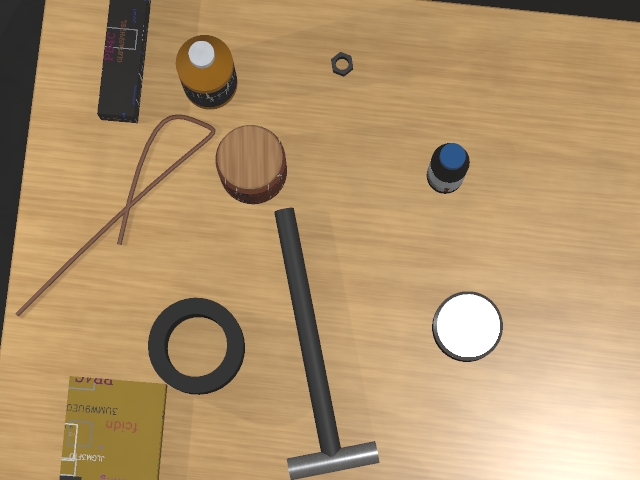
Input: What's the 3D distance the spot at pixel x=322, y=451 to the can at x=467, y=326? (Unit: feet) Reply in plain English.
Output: It's about 0.8 feet.
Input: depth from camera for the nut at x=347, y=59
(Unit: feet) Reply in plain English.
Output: Close to 7.3 feet.
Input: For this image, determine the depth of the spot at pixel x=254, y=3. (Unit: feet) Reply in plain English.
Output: Looks like 7.4 feet.
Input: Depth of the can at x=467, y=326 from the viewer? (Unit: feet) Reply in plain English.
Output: 7.1 feet or so.
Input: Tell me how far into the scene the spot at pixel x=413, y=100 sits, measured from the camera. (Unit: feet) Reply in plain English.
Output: Close to 7.4 feet.
